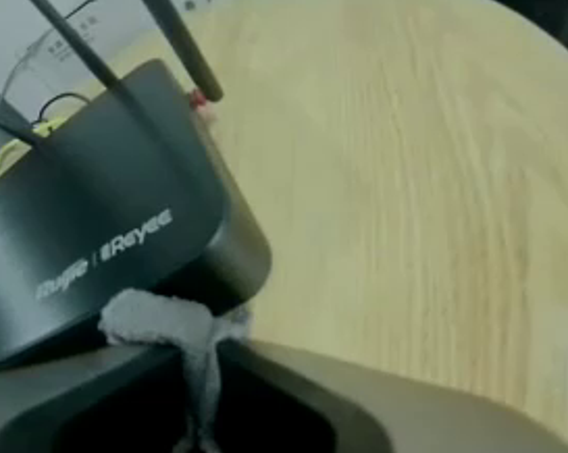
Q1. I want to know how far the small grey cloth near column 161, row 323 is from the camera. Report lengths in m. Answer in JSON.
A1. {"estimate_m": 0.105}

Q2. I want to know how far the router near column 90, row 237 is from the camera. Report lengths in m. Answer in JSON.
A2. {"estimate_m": 0.119}

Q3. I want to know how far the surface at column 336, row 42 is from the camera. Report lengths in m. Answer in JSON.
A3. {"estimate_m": 0.196}

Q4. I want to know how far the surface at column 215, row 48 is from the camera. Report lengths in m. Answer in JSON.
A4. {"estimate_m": 0.255}

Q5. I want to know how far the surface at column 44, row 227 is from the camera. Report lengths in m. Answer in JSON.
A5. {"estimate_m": 0.127}

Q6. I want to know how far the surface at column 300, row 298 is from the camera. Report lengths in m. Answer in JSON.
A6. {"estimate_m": 0.126}

